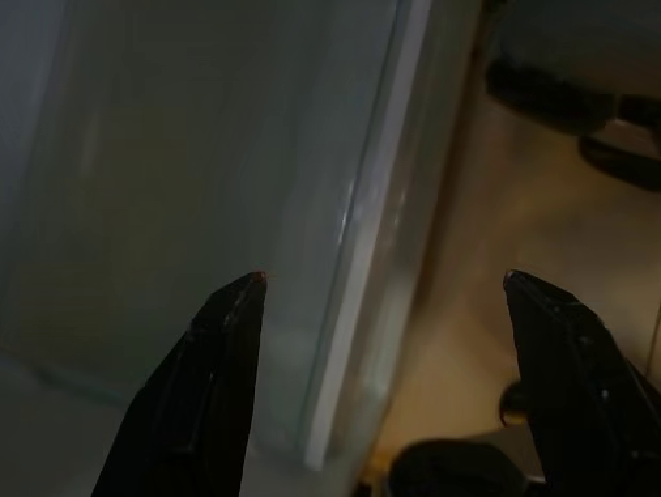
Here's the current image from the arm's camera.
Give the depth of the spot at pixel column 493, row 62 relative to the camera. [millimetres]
362 millimetres.

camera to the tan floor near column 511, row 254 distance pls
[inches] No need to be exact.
Roughly 25 inches from the viewpoint.

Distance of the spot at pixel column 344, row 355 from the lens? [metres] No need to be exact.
Around 0.31 metres.

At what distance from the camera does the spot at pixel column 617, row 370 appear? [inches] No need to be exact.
Close to 3 inches.

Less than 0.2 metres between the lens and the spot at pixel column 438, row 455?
no

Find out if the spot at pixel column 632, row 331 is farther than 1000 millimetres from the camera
no

